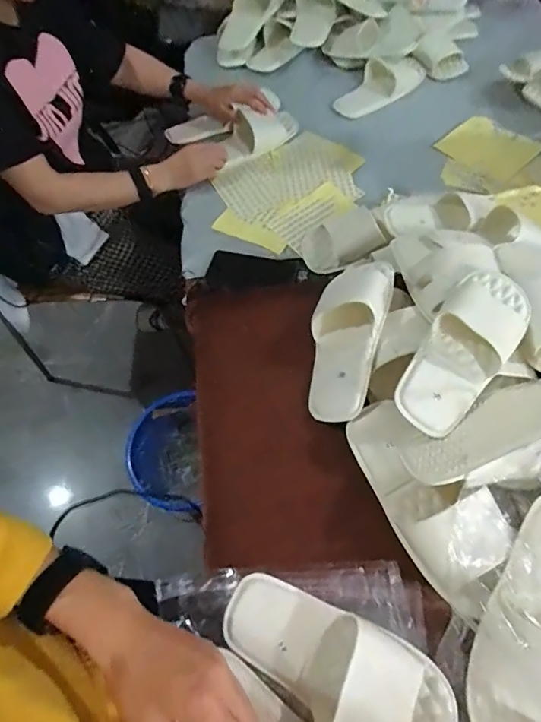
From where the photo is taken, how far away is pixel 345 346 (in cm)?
60.5

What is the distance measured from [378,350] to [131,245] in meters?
0.700

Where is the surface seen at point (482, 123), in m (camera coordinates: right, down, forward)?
(0.460, -0.515, 0.995)

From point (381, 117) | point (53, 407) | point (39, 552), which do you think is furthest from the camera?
point (53, 407)

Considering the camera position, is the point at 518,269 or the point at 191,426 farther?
the point at 191,426

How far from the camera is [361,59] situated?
111.3 cm

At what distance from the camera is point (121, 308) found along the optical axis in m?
1.460

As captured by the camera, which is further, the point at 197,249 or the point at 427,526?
the point at 197,249

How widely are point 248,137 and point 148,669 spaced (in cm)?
98.5

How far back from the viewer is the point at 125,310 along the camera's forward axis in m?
1.464

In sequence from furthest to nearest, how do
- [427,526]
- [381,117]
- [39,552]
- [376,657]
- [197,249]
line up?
[381,117] → [197,249] → [427,526] → [376,657] → [39,552]

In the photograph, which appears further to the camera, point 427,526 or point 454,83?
point 454,83

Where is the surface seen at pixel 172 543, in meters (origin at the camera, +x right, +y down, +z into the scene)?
(-0.282, 0.523, 1.312)

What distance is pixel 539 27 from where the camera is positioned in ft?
4.170

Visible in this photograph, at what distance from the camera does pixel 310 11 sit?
1117 mm

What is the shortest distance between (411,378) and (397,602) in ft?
0.777

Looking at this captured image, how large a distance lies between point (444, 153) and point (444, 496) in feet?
2.536

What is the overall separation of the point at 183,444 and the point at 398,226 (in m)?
0.736

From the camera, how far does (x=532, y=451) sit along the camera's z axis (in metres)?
0.453

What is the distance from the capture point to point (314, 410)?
57.7 cm

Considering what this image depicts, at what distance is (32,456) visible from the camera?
1.457 m

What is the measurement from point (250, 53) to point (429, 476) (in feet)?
3.788

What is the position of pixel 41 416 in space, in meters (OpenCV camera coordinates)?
(-0.744, 0.179, 1.489)
